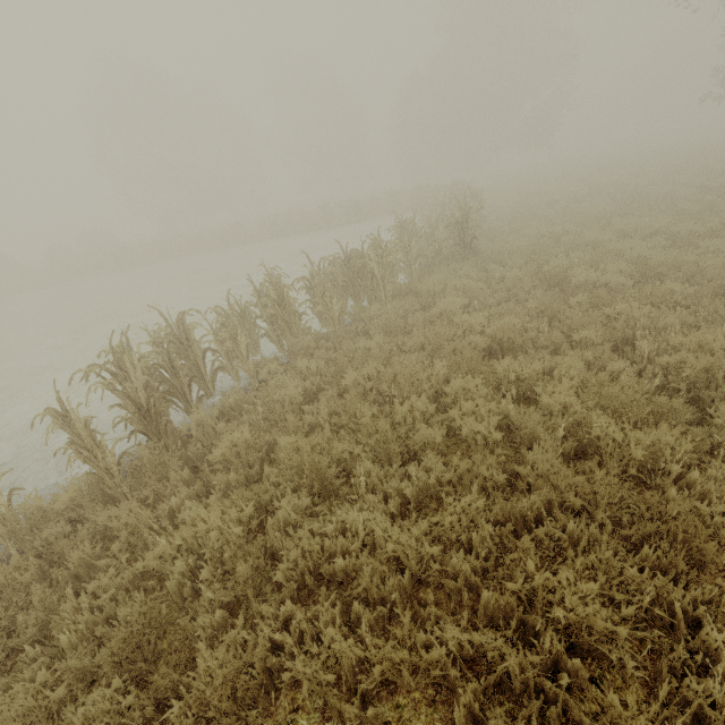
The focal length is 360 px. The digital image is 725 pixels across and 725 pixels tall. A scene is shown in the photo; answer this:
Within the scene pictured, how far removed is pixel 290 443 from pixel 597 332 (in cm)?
525

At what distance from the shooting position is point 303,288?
9.26m

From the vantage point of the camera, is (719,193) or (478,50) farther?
(478,50)

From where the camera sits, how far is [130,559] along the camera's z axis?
13.2 feet

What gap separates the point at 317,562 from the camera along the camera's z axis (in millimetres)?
3512

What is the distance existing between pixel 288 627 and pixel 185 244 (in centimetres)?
3087

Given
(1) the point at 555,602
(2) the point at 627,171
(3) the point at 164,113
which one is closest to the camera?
(1) the point at 555,602

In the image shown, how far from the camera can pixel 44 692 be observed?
2.65 m

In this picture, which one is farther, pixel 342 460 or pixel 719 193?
pixel 719 193

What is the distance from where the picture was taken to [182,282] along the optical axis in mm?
21141

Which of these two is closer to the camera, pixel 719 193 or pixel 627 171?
pixel 719 193

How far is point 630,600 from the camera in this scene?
2846 mm

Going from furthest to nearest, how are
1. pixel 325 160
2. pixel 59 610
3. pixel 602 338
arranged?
pixel 325 160 → pixel 602 338 → pixel 59 610

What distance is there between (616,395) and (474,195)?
44.8 feet

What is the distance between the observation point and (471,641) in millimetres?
2717

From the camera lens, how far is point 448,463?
4355 millimetres

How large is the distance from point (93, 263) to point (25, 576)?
32.4 metres

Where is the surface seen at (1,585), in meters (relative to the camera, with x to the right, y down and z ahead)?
(-3.58, 2.21, 3.60)

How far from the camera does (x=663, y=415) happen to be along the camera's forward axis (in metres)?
4.28
